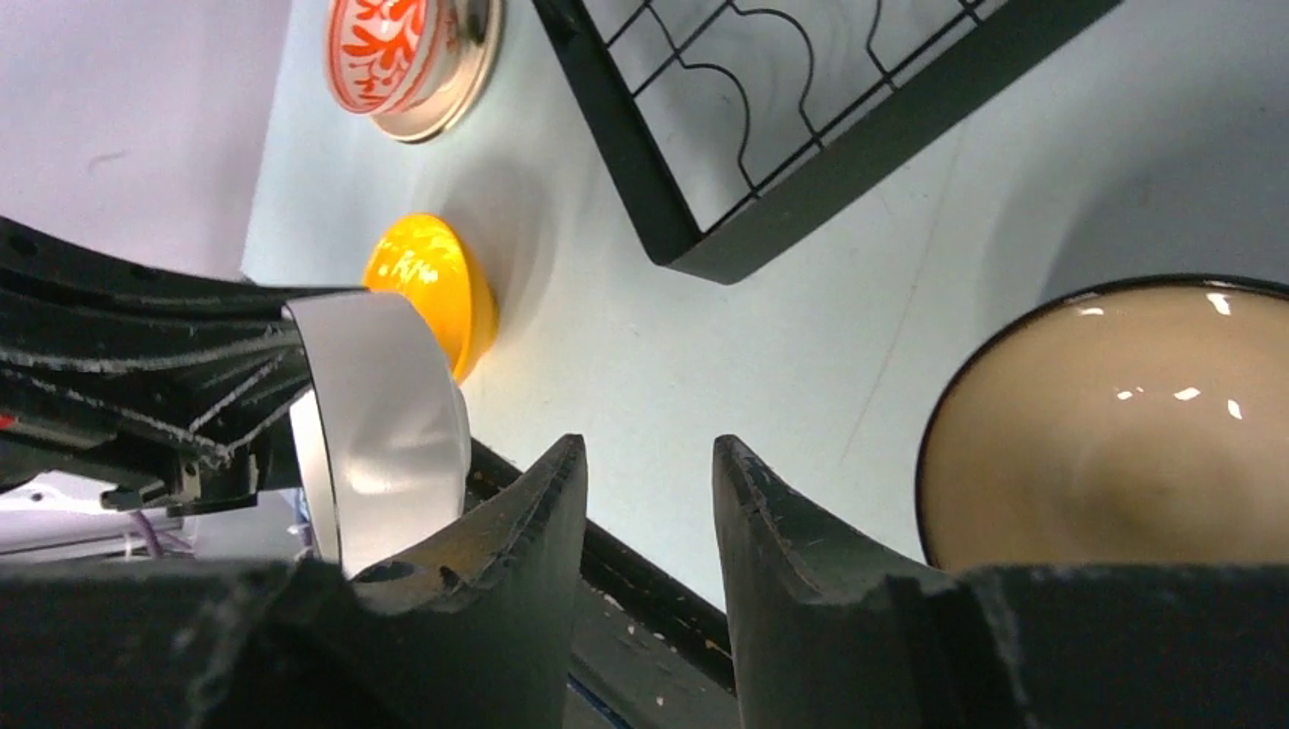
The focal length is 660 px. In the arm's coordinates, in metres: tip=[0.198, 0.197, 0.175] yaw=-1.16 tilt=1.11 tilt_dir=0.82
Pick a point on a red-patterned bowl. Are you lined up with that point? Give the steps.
Red-patterned bowl: at (391, 37)
Going straight down, the gripper lands at: (895, 428)
Gap right in the picture ≈ -0.328 m
Gap up in the picture ≈ 0.280 m
Picture right, in the arm's axes = (cos(yaw), sin(yaw)) = (cos(-1.16), sin(-1.16)) = (0.399, -0.917)
Picture up, in the arm's axes = (-sin(yaw), cos(yaw)) = (0.917, 0.399)
Move = gap right × picture right + gap up × picture up = -0.328 × (0.399, -0.917) + 0.280 × (0.917, 0.399) = (0.126, 0.412) m
New position = tip + move = (0.198, 0.197) + (0.126, 0.412) = (0.324, 0.609) m
Length of the move = √(0.126² + 0.412²) = 0.431 m
Lined up (within 0.02 m)? 0.431 ≥ 0.02, so no
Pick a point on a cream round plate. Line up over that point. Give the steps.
Cream round plate: at (427, 120)
Going straight down, the gripper lands at: (895, 428)
Gap right in the picture ≈ -0.299 m
Gap up in the picture ≈ 0.213 m
Picture right, in the arm's axes = (cos(yaw), sin(yaw)) = (cos(-1.16), sin(-1.16)) = (0.399, -0.917)
Picture up, in the arm's axes = (-sin(yaw), cos(yaw)) = (0.917, 0.399)
Move = gap right × picture right + gap up × picture up = -0.299 × (0.399, -0.917) + 0.213 × (0.917, 0.399) = (0.076, 0.359) m
New position = tip + move = (0.198, 0.197) + (0.076, 0.359) = (0.274, 0.556) m
Length of the move = √(0.076² + 0.359²) = 0.367 m
Lined up before moving (within 0.02 m)? 0.367 ≥ 0.02, so no
